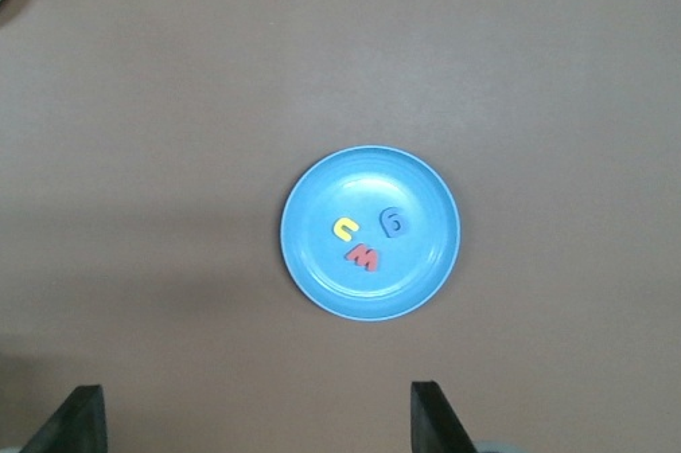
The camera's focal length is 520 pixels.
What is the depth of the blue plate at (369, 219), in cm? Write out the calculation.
True size ~ 19.8 cm
Edges: (280, 233), (459, 233)
Size in pixels = 459 - 280 = 179 px
Distance from the camera = focal length * true size / size in pixels = 520 * 19.8 / 179 = 57.5 cm
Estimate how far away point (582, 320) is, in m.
0.603
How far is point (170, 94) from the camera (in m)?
0.590
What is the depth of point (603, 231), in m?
0.591
